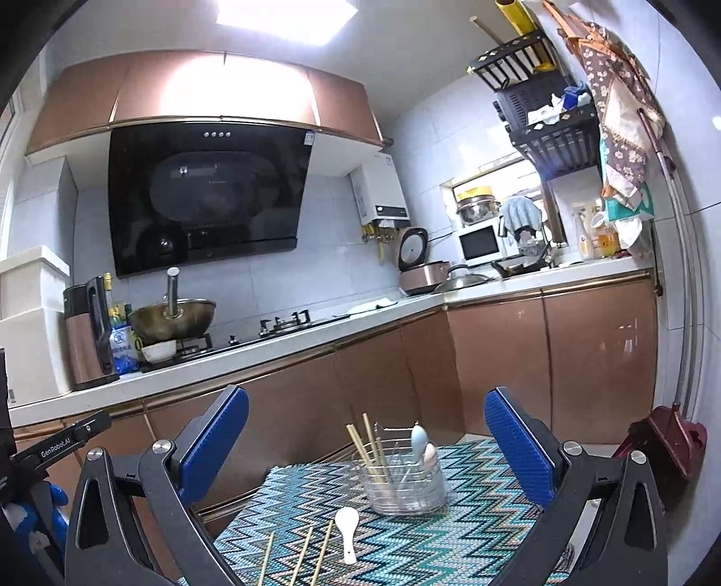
What depth would a depth sensor at the camera report for the surface at x=458, y=338?
(A) 118.7 cm (B) 198.1 cm
=> A
From the camera's point of view, which is nearer: the surface at x=230, y=381 or the surface at x=487, y=172?
(A) the surface at x=487, y=172 (B) the surface at x=230, y=381
=> B
Can you tell me which is farther away, the surface at x=359, y=524 or the surface at x=231, y=322?
(A) the surface at x=231, y=322 (B) the surface at x=359, y=524
=> A
Determine whether the surface at x=251, y=285 is located at a distance greater than 68 cm from the camera.
(A) Yes (B) No
=> A
camera to the surface at x=207, y=172 distance pls
(A) 38.8 cm (B) 81.7 cm
=> B
